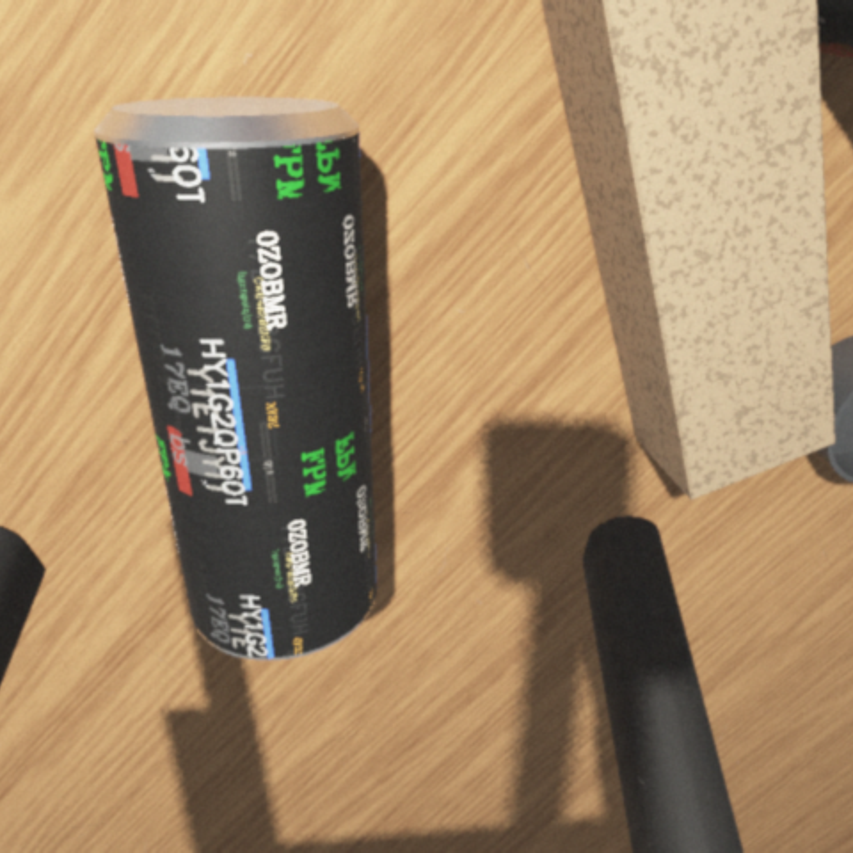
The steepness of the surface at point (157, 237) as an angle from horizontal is 34°.
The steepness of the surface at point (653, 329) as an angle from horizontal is 89°.
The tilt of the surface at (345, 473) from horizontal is 44°.
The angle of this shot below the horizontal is 60°.
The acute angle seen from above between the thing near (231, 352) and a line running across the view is 90°.
